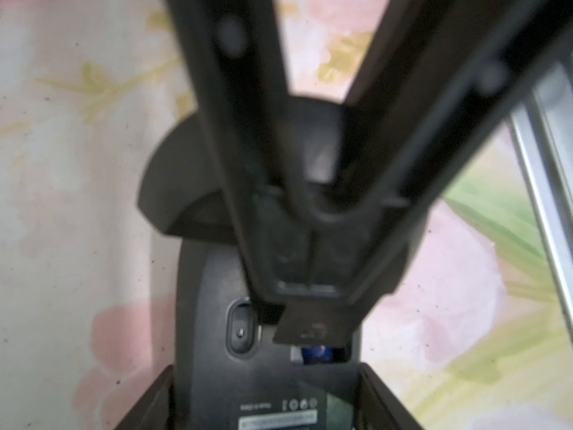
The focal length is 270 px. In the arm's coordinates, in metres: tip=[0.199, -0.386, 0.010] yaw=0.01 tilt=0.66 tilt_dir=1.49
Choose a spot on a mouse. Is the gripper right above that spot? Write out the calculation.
Mouse: pixel (262, 383)
Where the gripper would land: (267, 378)
Error right in the picture ≈ -0.003 m
Error up in the picture ≈ 0.006 m
Picture right, in the arm's axes = (cos(yaw), sin(yaw)) = (cos(0.01), sin(0.01)) = (1.000, 0.010)
Picture up, in the arm's axes = (-sin(yaw), cos(yaw)) = (-0.010, 1.000)
Move = error right × picture right + error up × picture up = -0.003 × (1.000, 0.010) + 0.006 × (-0.010, 1.000) = (-0.003, 0.006) m
New position = tip + move = (0.199, -0.386) + (-0.003, 0.006) = (0.196, -0.380) m
Distance to move = √((-0.003)² + 0.006²) = 0.007 m
Lined up (within 0.02 m)? 0.007 < 0.02, so yes
